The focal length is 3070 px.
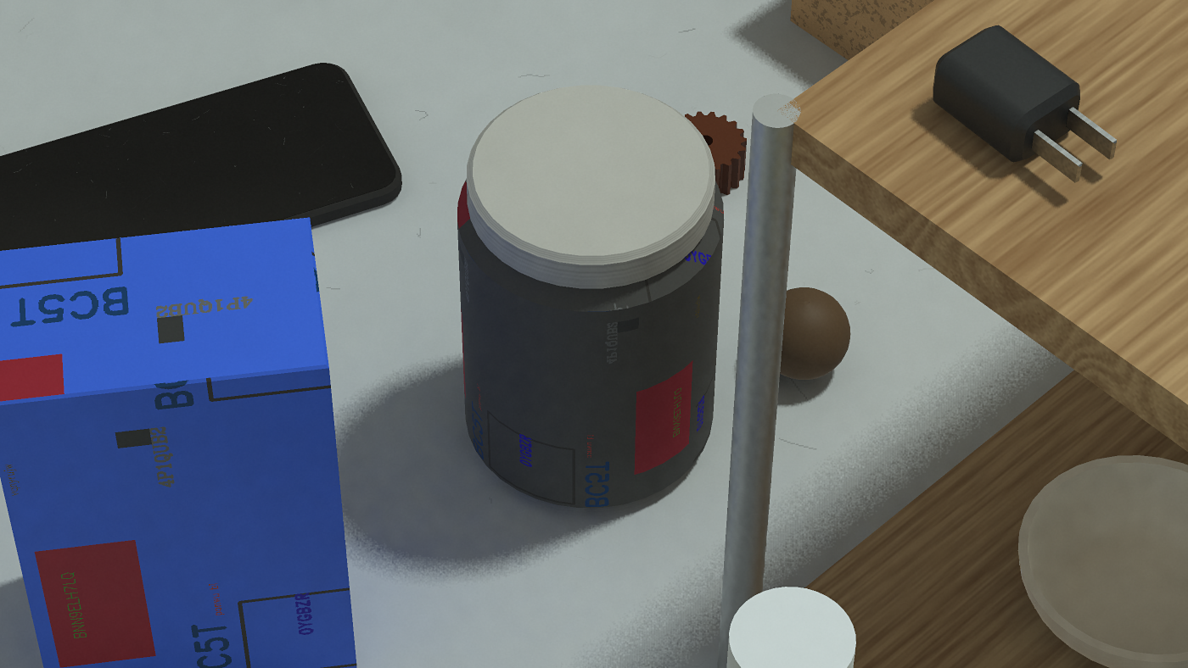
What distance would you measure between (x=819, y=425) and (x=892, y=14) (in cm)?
17.4

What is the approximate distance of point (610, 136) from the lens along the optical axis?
978mm

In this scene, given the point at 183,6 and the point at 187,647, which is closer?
the point at 187,647

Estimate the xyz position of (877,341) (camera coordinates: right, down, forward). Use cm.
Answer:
(10.1, 0.3, 108.9)

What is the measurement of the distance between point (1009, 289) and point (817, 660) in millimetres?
113

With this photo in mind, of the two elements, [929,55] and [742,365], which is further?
[742,365]

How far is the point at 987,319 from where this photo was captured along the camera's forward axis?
1096mm

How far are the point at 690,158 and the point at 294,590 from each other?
18.4 centimetres

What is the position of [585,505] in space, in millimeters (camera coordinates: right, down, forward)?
(-3, 58, 1031)

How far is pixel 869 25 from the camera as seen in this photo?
3.802 feet

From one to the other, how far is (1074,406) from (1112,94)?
259mm

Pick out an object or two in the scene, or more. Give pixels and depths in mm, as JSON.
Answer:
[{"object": "jar", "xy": [590, 295], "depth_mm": 956}, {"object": "ball", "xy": [813, 334], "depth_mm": 1054}]

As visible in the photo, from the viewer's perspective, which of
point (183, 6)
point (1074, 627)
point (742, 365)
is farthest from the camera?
point (183, 6)

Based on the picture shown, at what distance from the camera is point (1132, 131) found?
799 mm

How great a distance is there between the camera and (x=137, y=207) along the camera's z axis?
3.669ft

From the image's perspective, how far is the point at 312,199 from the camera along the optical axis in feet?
3.68

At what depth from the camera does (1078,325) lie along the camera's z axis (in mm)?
755

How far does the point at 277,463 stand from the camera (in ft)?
2.97
